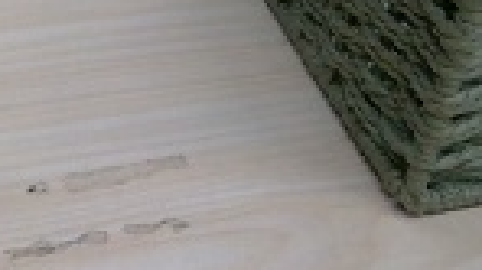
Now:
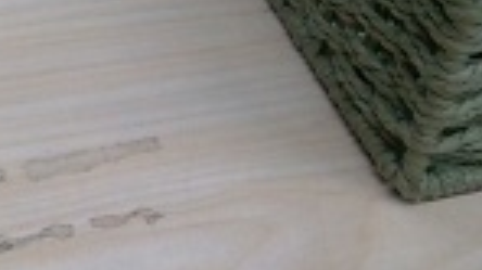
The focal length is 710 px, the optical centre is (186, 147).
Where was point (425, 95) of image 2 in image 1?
[424, 118]
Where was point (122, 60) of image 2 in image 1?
[152, 86]
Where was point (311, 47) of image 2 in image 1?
[324, 75]
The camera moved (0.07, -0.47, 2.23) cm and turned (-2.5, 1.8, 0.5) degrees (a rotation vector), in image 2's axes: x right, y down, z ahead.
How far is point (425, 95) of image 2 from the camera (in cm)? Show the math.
In image 1: (424, 118)
Lens distortion: small
Without the rotation = (424, 118) rotated by (2.5, -1.8, -0.5) degrees = (400, 85)
Disparity in x = 400 - 425 = -25 px
Pixels from centre = 400 - 186 = 214 px
Depth = (focal length * move right - pixels from centre * move ahead) / disparity = (710 * 0.07 - 214 * 2.23) / (-25) = (49.7 - 477.22) / (-25) = -427.52 / (-25) = 17.1 cm
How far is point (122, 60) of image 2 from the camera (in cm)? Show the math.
In image 1: (152, 86)
Lens distortion: small
Without the rotation = (152, 86) rotated by (2.5, -1.8, -0.5) degrees = (129, 55)
Disparity in x = 129 - 122 = 7 px, too small to triangulate
Estimated depth ≈ 24.2 cm
